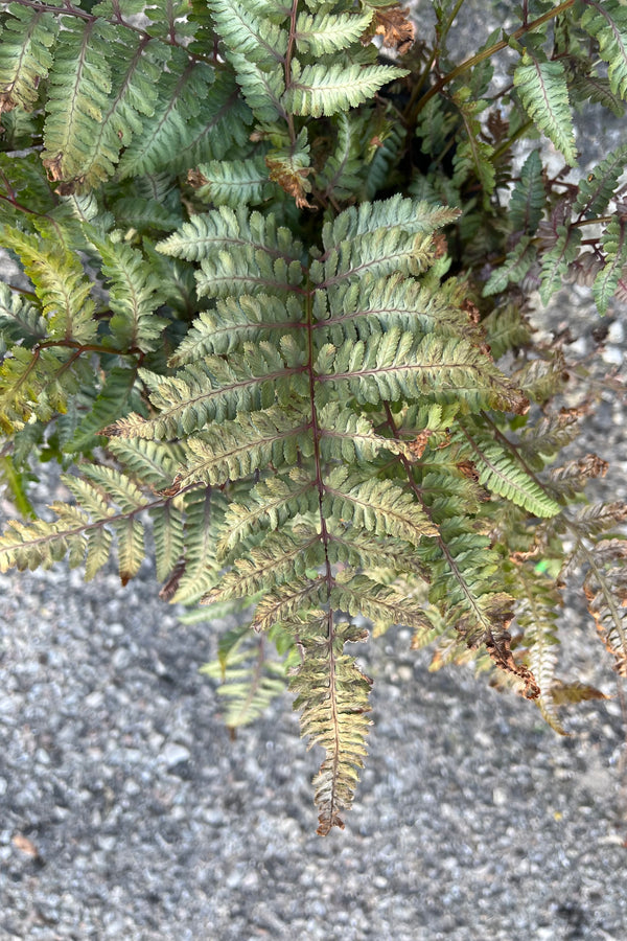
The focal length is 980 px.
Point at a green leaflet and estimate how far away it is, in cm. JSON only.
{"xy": [334, 87], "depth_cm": 46.7}
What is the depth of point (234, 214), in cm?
49.1
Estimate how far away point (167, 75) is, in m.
0.497
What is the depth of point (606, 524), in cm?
55.3
